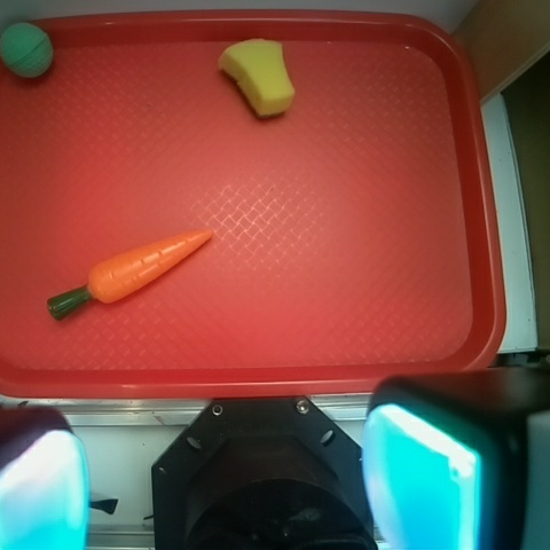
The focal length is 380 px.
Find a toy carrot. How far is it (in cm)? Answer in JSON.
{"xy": [135, 269], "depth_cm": 27.4}
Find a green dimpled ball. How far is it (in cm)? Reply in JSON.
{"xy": [25, 49], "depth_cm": 27.7}
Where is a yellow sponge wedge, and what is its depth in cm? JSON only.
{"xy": [259, 76], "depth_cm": 28.6}
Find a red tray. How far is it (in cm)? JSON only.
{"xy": [362, 287], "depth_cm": 29.5}
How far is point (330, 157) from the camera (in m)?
0.302
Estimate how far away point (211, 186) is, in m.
0.298
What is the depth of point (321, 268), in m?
0.296
